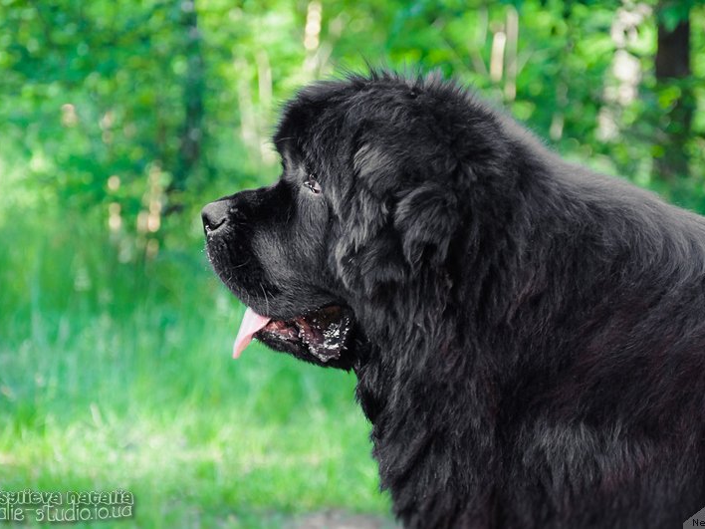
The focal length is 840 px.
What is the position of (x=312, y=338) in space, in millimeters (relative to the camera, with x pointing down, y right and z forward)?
(242, -132, 2768)

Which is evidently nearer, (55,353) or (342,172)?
(342,172)

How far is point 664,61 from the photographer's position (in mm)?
6586

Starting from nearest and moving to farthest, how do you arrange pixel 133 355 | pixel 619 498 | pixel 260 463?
pixel 619 498 → pixel 260 463 → pixel 133 355

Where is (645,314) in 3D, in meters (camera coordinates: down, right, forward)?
(0.13, 0.77, 2.24)

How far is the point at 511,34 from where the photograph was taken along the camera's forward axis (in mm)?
7431

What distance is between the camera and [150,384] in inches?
207

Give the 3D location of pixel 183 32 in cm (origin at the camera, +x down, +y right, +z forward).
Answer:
(-183, -133, 664)

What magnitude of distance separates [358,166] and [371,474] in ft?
8.52

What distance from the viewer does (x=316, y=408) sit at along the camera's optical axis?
5591 mm

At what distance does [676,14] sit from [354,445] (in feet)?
10.2

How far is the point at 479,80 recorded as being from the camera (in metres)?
6.11

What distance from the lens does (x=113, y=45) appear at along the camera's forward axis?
6.11m

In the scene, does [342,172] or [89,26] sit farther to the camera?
[89,26]

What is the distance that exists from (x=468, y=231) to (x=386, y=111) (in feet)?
1.46

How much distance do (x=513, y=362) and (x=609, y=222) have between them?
47 cm

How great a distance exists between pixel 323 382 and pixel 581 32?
319 cm

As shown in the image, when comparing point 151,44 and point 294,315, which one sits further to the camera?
point 151,44

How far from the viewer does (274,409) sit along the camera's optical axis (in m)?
5.50

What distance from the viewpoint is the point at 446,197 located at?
2.27 m

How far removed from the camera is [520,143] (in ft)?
8.02

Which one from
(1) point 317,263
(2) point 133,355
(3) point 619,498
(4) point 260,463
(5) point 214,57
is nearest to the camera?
(3) point 619,498

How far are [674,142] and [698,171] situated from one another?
39cm
